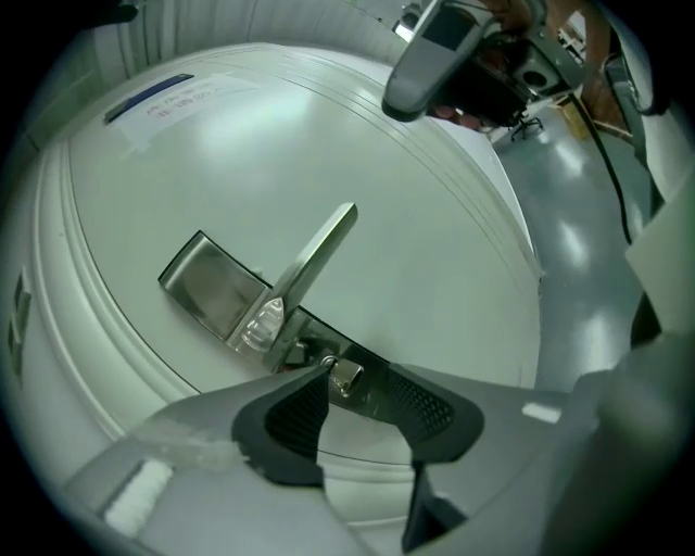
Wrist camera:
I wonder if the spot at 403,311 is further away from the camera than the plate at 217,288. (yes/no)
Yes.

Checking: how far is the spot at 214,207 from my camera right now?
Approximately 142 mm.

Which is more close to camera, the spot at 455,276 or the spot at 304,196?
The closer one is the spot at 304,196.

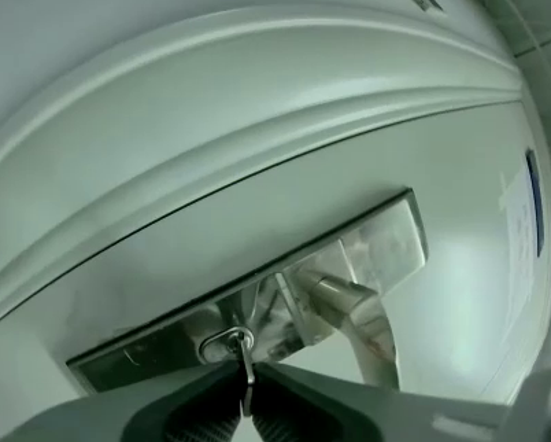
I wonder if the spot at 399,143 is further away from the camera than the key at 247,386. (yes/no)
Yes.

Checking: how far is the spot at 115,143 from my camera right now?
Approximately 95 mm.

Which is more close to camera, the spot at 321,286 or the spot at 114,236?
The closer one is the spot at 114,236.

